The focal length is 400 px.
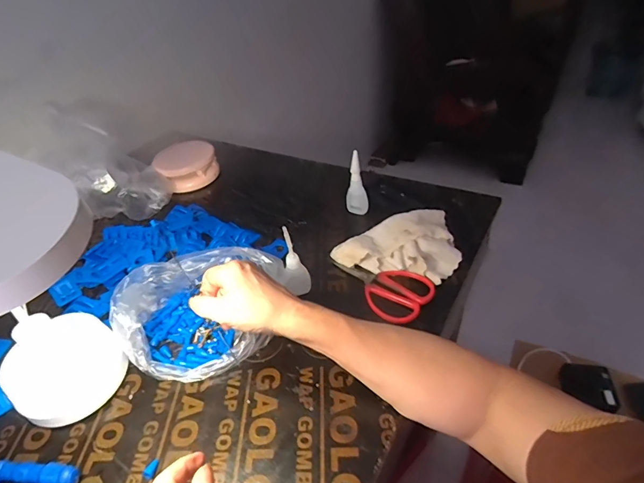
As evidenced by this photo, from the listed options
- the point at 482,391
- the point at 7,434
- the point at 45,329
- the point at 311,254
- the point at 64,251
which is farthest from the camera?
the point at 311,254

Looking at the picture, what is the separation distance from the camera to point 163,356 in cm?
47.0

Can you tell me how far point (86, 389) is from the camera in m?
0.44

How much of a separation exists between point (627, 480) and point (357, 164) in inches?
18.19

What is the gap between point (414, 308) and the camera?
48.9 centimetres

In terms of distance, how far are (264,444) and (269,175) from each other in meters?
0.49

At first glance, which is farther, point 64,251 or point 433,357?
point 433,357

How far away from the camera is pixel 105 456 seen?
0.39 m

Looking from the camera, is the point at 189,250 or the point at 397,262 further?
the point at 189,250

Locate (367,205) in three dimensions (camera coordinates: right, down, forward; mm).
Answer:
(72, -56, 633)

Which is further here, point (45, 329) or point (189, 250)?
point (189, 250)

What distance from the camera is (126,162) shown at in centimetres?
70.5

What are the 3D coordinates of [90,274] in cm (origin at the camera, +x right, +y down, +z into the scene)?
(-35.3, 5.0, 59.3)

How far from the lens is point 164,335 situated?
491 mm

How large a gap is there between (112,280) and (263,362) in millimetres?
292

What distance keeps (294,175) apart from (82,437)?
20.49 inches

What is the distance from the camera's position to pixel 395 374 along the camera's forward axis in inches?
14.82

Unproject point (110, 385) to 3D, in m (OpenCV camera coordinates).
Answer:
(-0.244, 0.165, 0.445)

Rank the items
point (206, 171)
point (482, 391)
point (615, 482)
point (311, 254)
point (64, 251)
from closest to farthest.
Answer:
1. point (64, 251)
2. point (615, 482)
3. point (482, 391)
4. point (311, 254)
5. point (206, 171)

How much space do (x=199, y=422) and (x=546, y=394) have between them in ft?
1.09

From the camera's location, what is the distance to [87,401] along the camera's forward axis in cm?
43.0

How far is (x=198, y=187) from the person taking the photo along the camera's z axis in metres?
0.77

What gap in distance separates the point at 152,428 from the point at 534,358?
69.3 centimetres
